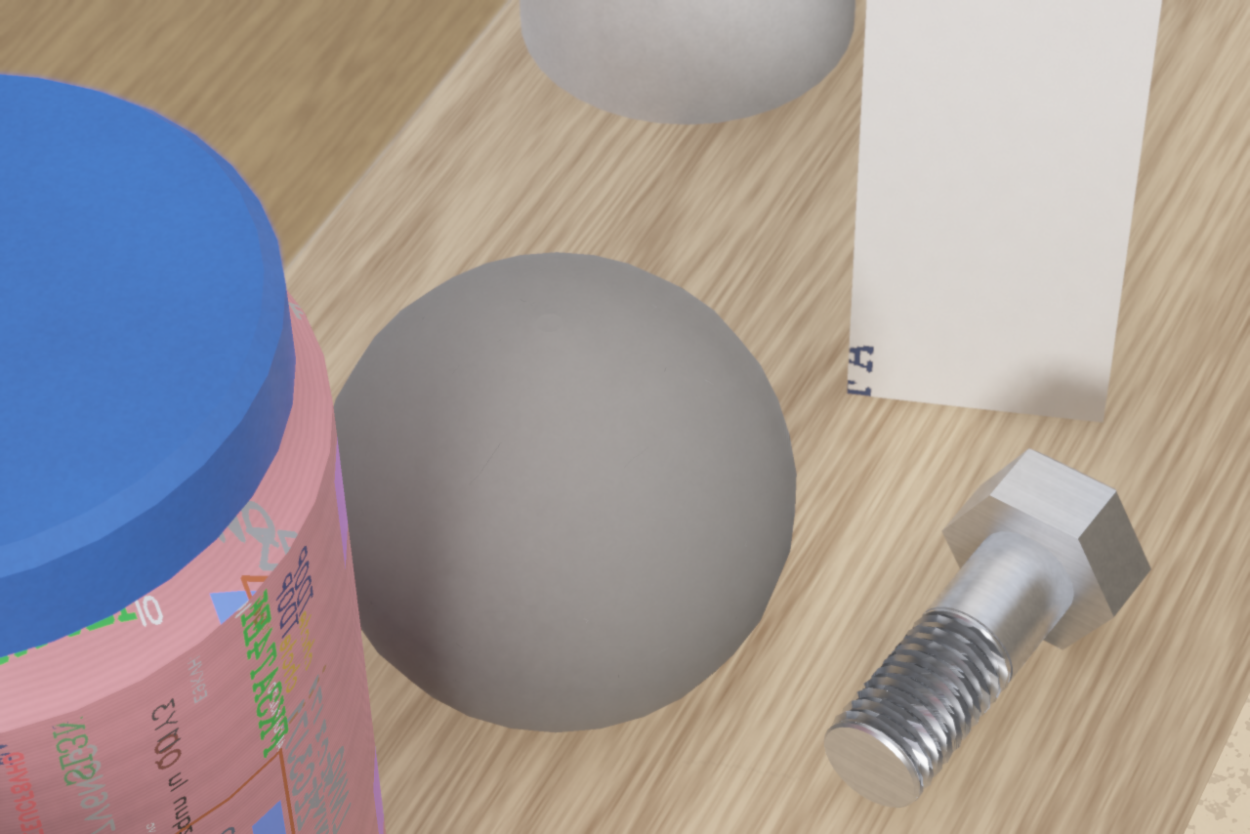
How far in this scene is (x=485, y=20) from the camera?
5.589 feet

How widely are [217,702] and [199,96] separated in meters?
1.375

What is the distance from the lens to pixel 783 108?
0.541 metres

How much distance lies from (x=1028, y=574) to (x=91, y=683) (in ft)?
0.580

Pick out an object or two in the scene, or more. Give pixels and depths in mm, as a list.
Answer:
- ball (562,491): 403 mm

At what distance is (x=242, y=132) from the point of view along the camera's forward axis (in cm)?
164.4

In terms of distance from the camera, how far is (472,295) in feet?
1.378

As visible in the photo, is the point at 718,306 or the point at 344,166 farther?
the point at 344,166

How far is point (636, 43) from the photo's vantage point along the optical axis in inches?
20.77

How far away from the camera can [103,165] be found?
0.327 meters

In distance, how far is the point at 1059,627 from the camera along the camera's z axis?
0.455 m

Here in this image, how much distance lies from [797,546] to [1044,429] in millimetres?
46

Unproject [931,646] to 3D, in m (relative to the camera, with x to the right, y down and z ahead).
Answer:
(0.043, 0.032, 0.435)

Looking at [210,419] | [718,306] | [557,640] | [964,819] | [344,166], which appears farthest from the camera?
[344,166]

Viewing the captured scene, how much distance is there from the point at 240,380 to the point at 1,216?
0.116 ft

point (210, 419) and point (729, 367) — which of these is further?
point (729, 367)

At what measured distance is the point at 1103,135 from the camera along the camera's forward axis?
446 millimetres

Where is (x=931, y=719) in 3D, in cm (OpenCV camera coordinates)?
(4.2, 4.1, 42.8)
